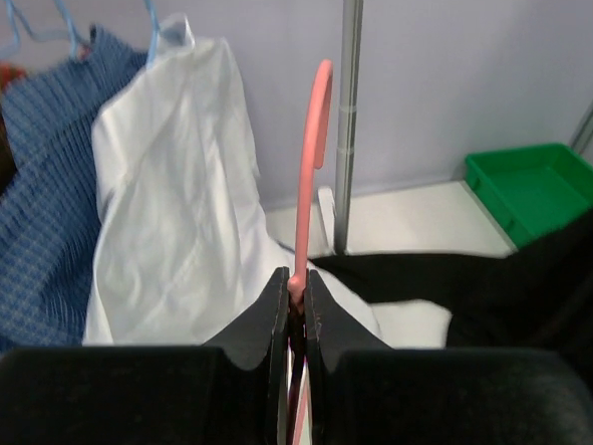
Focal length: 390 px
- What is the true 3D distance from point (16, 63) to point (45, 124)? Tell me briefly.
- approx 35 cm
- Which is the more distant of point (130, 335) and point (502, 287)? Tell me briefly.
- Point (502, 287), it's more distant.
- How much distance separates the camera from point (16, 63)? Tell me briefly.
- Somewhere near 54 cm.
- Is point (439, 88) further away from the camera than point (45, 124)?
- Yep.
- Okay, point (268, 272) versus point (511, 55): which one's closer to the camera? Tell me briefly.
- Point (268, 272), I think.
